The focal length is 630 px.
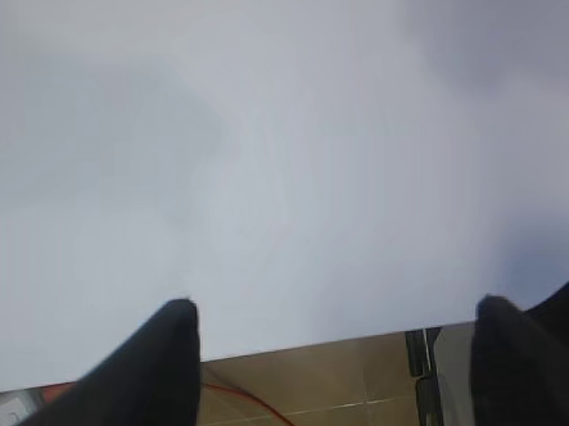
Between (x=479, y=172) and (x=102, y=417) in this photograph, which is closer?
(x=102, y=417)

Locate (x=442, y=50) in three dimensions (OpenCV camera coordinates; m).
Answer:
(0.072, -0.074, 0.280)

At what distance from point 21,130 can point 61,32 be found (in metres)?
0.051

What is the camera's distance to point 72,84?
30.7 centimetres

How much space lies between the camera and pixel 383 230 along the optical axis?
0.295 metres

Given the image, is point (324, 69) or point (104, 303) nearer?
point (324, 69)

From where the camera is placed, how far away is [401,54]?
28.3cm

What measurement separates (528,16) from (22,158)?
0.247m

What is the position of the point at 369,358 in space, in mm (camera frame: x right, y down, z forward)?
(158, 270, 1185)

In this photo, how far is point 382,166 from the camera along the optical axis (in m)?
0.291

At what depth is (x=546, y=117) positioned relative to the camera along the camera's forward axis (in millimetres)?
278

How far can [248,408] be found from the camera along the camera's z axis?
1.241 metres

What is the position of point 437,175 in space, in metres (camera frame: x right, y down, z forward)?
(0.071, -0.017, 0.288)

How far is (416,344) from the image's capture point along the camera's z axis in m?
1.080

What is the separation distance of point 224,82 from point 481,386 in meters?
0.215

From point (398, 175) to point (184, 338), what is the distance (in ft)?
0.651

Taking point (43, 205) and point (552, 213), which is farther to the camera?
point (43, 205)

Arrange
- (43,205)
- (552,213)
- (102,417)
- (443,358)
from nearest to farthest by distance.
(102,417) → (552,213) → (43,205) → (443,358)

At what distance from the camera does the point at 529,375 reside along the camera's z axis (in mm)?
90

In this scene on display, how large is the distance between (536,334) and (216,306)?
226mm

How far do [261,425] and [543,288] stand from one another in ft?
3.395

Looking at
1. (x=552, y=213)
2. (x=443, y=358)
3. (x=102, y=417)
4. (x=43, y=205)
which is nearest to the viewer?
(x=102, y=417)

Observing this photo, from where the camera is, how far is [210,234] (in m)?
0.308
